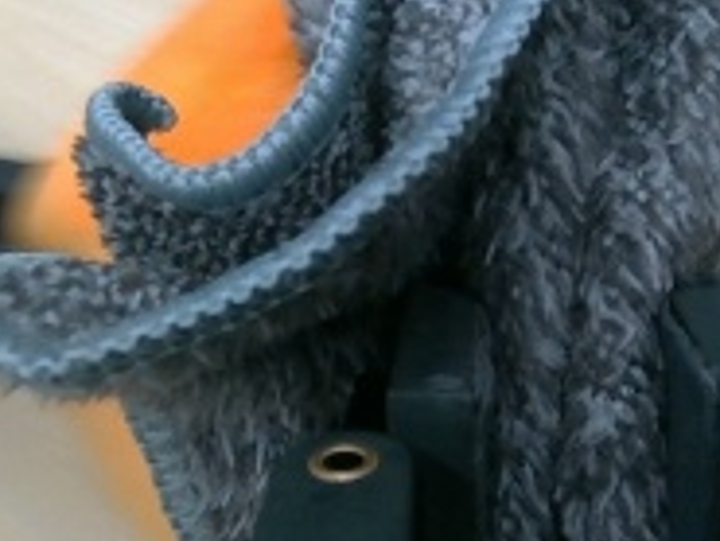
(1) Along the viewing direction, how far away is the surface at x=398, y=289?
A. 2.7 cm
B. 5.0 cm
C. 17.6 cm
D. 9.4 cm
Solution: D. 9.4 cm
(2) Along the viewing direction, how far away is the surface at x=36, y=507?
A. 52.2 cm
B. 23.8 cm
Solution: B. 23.8 cm
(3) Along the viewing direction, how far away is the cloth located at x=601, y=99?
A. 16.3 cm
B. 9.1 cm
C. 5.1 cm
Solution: B. 9.1 cm
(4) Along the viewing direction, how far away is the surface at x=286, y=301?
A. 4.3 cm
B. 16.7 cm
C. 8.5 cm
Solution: C. 8.5 cm
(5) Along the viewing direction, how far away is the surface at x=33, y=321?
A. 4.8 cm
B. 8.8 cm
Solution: B. 8.8 cm
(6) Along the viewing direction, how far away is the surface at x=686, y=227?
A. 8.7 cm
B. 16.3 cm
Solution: A. 8.7 cm
